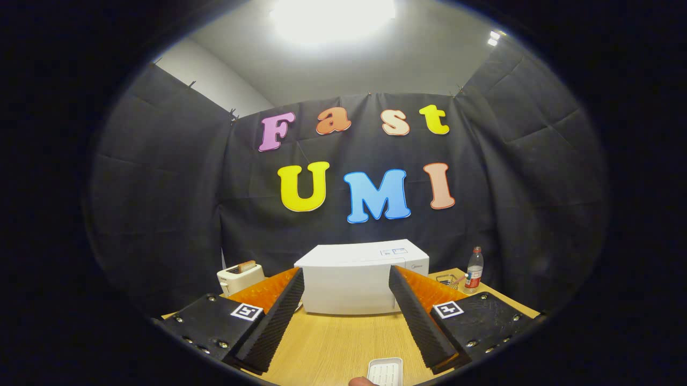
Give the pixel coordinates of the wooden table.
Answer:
[333, 343]

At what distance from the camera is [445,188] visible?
87.9cm

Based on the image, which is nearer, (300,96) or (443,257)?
(443,257)

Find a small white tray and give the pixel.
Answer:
(385,371)

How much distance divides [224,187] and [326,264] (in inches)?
36.80

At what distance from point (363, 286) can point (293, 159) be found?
869 mm

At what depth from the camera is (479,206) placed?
776 millimetres

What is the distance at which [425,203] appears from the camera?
0.883 meters

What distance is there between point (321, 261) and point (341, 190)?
20.63 inches

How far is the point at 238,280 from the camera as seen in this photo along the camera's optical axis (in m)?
0.471

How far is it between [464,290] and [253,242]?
1066 millimetres

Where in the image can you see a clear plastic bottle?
(474,269)

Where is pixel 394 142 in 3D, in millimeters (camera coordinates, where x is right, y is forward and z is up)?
(271, 962, 391)

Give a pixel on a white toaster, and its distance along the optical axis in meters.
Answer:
(240, 277), 0.484 meters

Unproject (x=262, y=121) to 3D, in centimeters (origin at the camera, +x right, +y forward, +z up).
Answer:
(-63.2, 105.8, 66.3)

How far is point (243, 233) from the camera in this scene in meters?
0.895

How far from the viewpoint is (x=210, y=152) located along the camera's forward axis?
0.842 meters

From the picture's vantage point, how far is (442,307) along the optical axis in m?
0.066

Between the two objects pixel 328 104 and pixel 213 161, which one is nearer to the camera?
pixel 213 161

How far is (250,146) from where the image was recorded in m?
1.017

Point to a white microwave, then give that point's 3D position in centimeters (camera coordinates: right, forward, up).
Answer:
(358, 281), at (3.0, 44.3, -26.3)

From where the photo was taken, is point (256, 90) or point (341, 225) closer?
point (341, 225)
